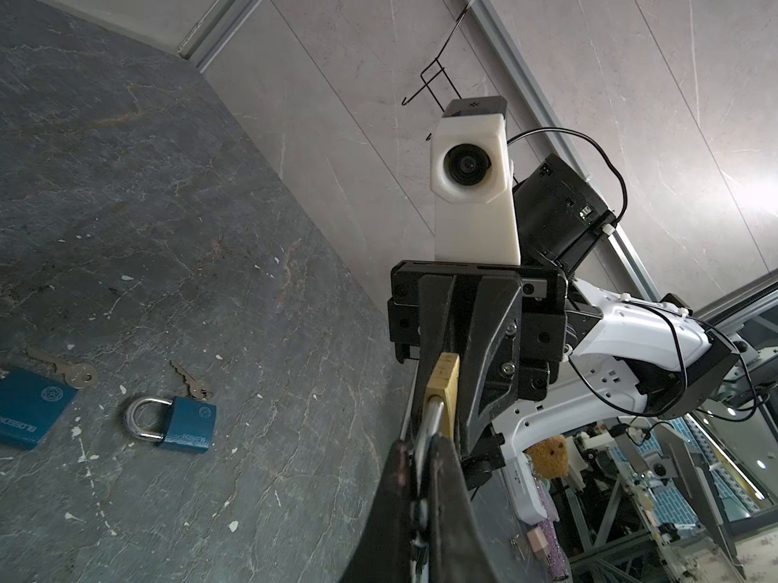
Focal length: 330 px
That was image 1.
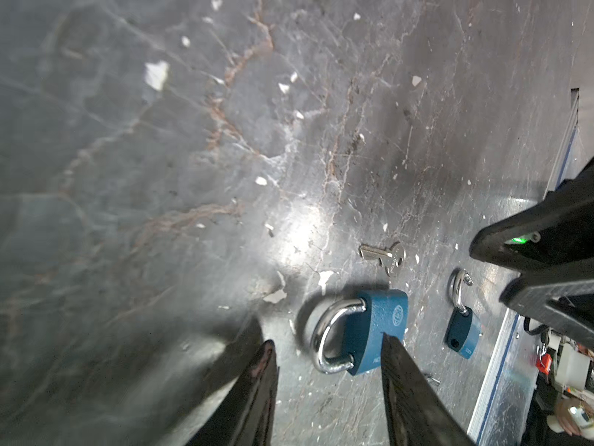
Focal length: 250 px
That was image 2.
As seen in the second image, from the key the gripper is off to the left.
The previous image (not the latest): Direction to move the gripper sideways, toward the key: left.
